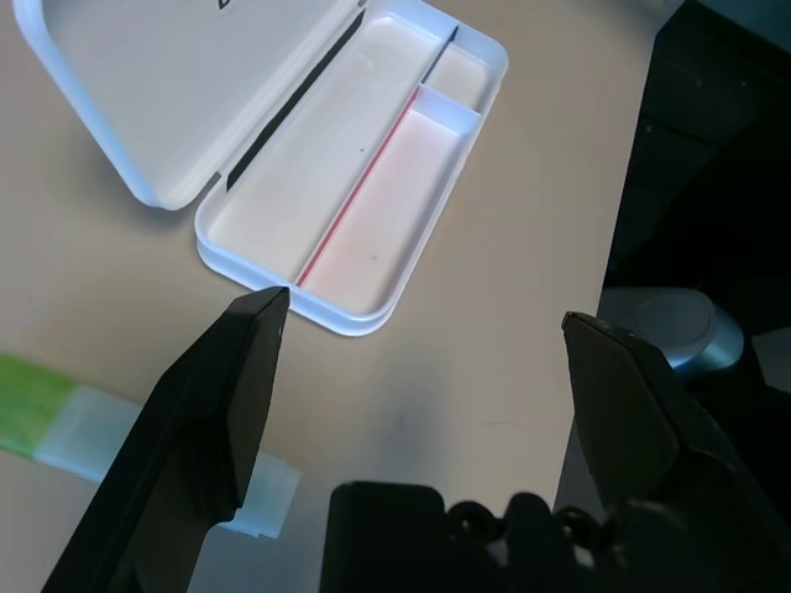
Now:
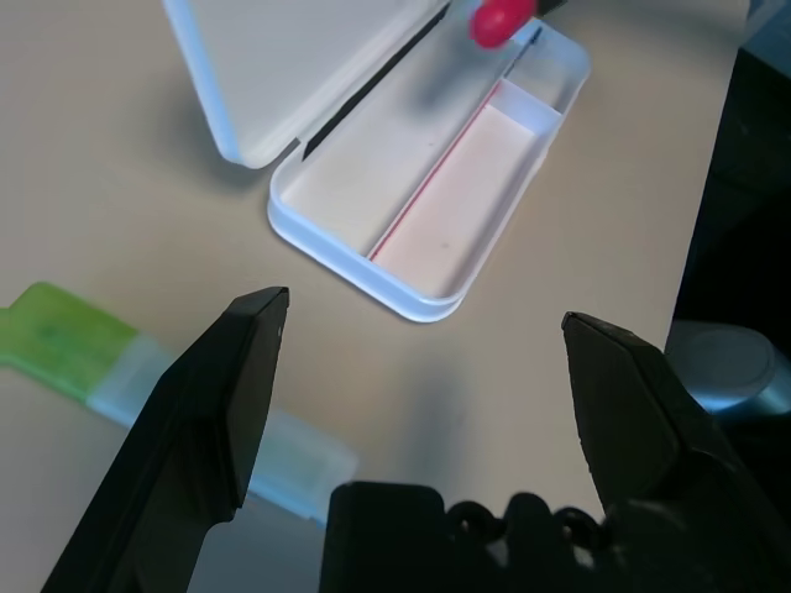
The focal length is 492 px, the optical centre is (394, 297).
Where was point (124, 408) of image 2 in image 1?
[72, 458]
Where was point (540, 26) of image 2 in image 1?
[457, 25]
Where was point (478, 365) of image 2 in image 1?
[413, 371]
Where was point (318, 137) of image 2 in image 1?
[239, 168]
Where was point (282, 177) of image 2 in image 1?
[206, 213]
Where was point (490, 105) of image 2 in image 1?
[412, 110]
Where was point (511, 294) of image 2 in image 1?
[441, 298]
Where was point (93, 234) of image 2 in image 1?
[24, 290]
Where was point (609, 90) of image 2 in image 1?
[529, 82]
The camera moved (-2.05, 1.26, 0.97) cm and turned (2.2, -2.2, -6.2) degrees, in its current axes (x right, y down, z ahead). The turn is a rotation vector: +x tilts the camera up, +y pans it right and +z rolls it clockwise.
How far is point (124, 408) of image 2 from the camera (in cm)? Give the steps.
In image 1: (72, 458)
Lens distortion: small
Corrected for the turn = (72, 458) rotated by (-2.2, 2.2, 6.2) degrees = (79, 440)
Disparity in x = 79 − 124 = -45 px
Pixels from centre = 79 − 394 = -315 px
Depth = (focal length × move right − pixels from centre × move ahead) ÷ disparity = (492 × (-2.05) − (-315) × 0.97) ÷ (-45) = (-1008.6 − (-305.55)) ÷ (-45) = -703.05 ÷ (-45) = 15.6 cm
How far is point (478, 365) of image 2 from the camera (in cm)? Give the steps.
In image 1: (413, 371)
Lens distortion: small
Corrected for the turn = (413, 371) rotated by (-2.2, 2.2, 6.2) degrees = (423, 393)
Disparity in x = 423 − 478 = -55 px
Pixels from centre = 423 − 394 = 29 px
Depth = (focal length × move right − pixels from centre × move ahead) ÷ disparity = (492 × (-2.05) − 29 × 0.97) ÷ (-55) = (-1008.6 − 28.13) ÷ (-55) = -1036.73 ÷ (-55) = 18.8 cm
